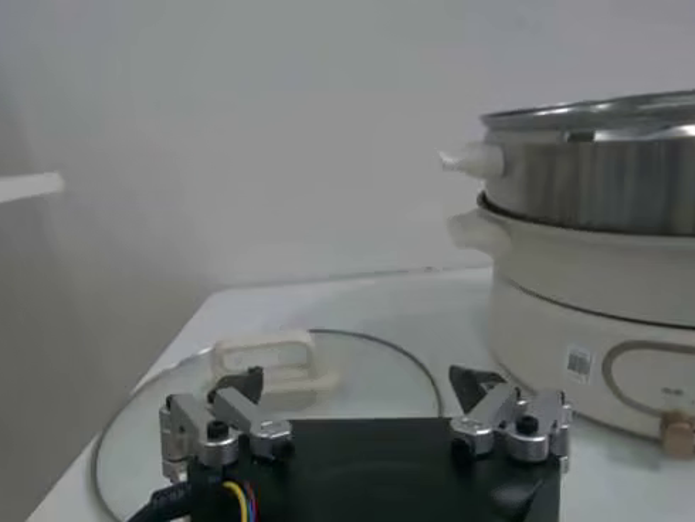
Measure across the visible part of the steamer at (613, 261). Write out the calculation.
Physical size ≈ 21.5 cm
Endpoints: (613, 100), (613, 426)
Size in pixels = 426 - 100 = 326 px
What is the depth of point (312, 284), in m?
0.70
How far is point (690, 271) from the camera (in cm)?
26.7
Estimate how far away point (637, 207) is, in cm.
27.2
